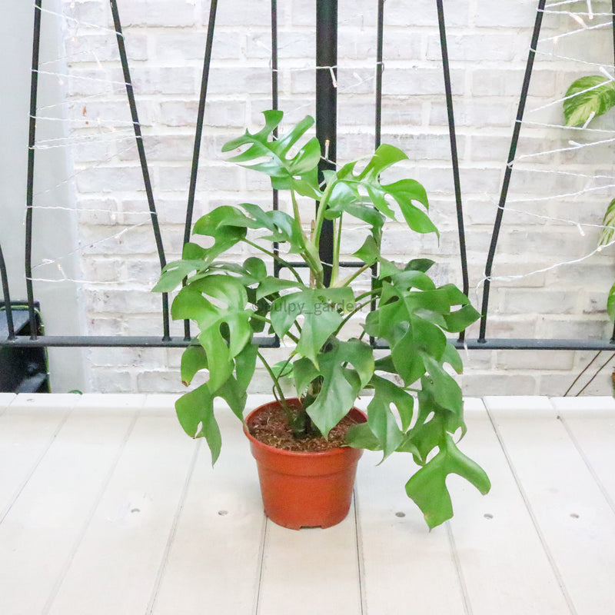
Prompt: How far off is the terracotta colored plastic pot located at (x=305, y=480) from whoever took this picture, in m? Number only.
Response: 1.469

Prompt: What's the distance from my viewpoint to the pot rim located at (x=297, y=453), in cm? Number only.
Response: 144.3

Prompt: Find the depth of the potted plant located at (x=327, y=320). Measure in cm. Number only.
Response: 133.7

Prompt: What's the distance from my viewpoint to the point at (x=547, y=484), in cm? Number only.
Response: 160.8

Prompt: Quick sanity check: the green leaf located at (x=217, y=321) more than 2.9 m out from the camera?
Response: Nope

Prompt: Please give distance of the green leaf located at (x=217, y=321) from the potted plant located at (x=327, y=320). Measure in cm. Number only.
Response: 14.4

